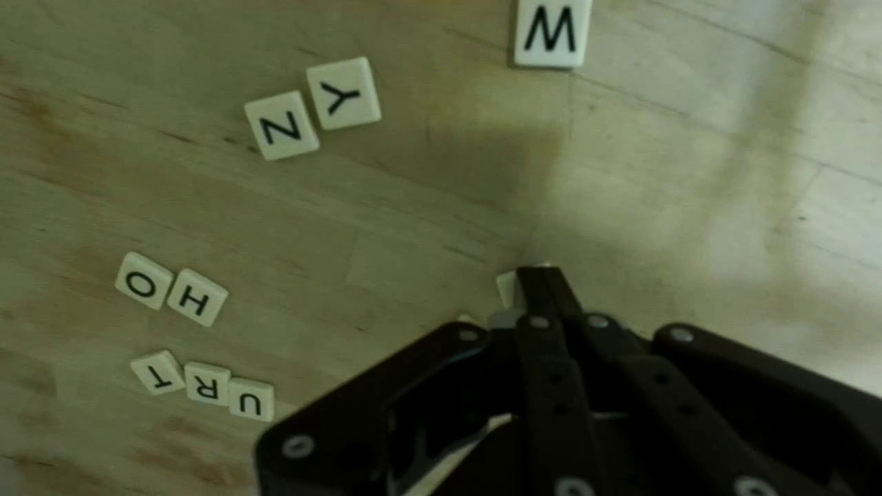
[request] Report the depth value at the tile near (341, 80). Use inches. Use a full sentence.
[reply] In camera coordinates, the tile near (341, 80) has a depth of 5.8 inches.
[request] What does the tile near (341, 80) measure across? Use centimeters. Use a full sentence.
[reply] The physical width of the tile near (341, 80) comes out to 1.9 centimeters.
